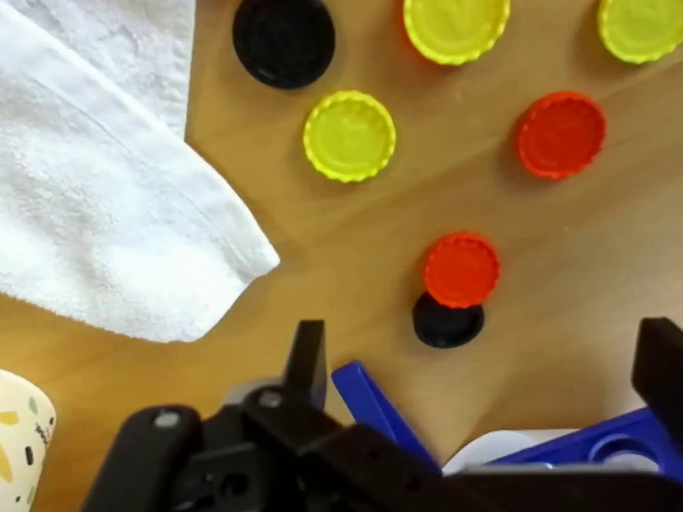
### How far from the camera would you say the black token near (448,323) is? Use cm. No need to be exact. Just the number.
25

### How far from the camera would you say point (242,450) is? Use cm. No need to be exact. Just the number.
11

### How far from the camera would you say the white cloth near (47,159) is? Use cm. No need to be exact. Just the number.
20

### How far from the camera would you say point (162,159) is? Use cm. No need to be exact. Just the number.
20

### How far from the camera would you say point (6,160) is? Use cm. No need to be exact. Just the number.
20

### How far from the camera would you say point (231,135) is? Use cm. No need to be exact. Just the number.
21

